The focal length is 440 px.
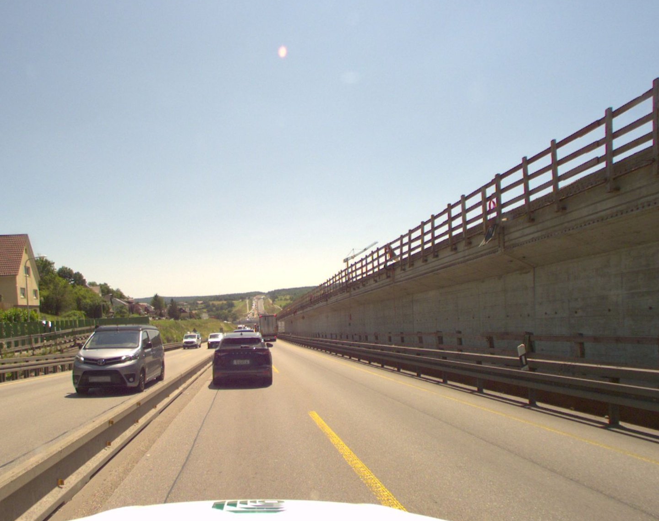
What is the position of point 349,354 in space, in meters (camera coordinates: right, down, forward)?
(0.98, 5.30, 25.29)

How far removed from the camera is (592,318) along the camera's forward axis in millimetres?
13345

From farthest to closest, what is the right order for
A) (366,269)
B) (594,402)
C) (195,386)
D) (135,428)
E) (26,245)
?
(26,245)
(366,269)
(195,386)
(594,402)
(135,428)

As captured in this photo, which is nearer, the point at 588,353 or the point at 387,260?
the point at 588,353

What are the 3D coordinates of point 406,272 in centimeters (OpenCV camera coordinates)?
(359, 74, 2355)

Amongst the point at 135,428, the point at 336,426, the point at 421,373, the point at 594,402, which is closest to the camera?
the point at 135,428

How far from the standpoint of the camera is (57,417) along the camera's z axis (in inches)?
297

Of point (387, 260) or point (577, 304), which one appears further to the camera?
point (387, 260)

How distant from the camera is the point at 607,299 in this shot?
12.9 m

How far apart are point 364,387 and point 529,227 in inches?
258

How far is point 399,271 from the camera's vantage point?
2445 centimetres

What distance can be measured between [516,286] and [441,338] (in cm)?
351

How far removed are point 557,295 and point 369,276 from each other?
15883 millimetres

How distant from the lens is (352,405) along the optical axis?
9157 mm

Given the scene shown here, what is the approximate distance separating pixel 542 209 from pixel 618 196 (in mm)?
2427

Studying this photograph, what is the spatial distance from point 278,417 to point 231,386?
5030mm

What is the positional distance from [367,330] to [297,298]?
3646cm

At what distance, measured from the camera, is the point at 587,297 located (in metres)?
13.6

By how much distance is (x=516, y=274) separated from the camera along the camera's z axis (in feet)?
54.6

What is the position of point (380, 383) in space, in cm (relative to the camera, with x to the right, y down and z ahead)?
(141, 358, 1310)

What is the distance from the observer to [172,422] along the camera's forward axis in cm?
699

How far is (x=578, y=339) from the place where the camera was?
452 inches

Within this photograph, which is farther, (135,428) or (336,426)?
(336,426)
